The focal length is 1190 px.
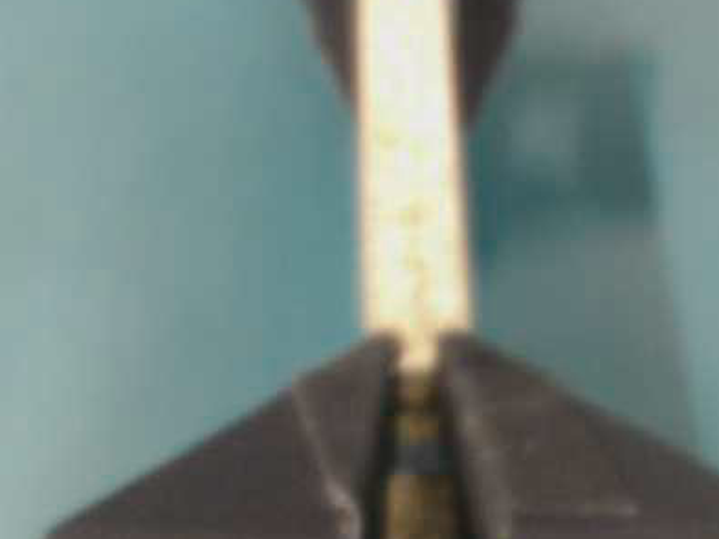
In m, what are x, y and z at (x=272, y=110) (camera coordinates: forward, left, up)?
(0.256, 0.018, 0.034)

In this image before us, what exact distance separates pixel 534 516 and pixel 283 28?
0.187 meters

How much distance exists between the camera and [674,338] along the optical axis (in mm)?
220

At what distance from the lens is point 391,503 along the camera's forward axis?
0.484 feet

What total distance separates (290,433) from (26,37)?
18.6cm

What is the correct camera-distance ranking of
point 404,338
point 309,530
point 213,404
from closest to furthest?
point 309,530, point 404,338, point 213,404

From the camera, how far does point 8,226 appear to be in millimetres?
251

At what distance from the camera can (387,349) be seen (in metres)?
0.149

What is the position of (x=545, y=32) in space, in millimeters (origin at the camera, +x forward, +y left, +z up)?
(258, -40, 51)

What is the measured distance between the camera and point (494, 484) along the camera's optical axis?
104mm

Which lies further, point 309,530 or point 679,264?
point 679,264

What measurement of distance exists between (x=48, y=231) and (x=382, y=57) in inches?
4.10

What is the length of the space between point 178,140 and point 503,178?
0.227 feet

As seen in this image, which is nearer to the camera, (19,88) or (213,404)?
(213,404)

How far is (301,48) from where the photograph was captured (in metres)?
0.262

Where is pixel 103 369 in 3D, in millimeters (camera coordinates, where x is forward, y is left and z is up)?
(232, 50, -19)

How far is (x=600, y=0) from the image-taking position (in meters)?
0.260

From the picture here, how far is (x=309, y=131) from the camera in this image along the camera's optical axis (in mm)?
252

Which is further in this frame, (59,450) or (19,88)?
(19,88)

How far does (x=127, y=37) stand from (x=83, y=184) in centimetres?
3.8

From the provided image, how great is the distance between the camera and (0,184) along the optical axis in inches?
10.10

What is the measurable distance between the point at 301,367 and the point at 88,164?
0.068 m

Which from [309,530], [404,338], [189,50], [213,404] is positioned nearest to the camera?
[309,530]
